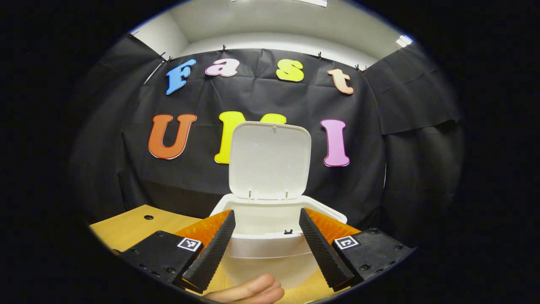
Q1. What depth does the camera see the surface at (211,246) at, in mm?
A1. 68 mm

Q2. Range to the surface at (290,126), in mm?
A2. 301 mm

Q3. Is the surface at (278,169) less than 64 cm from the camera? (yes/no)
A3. Yes

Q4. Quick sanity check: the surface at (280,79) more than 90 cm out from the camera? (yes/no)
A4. No

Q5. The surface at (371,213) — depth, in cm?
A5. 55.0 cm

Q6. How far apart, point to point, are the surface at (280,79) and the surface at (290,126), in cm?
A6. 59.4 cm

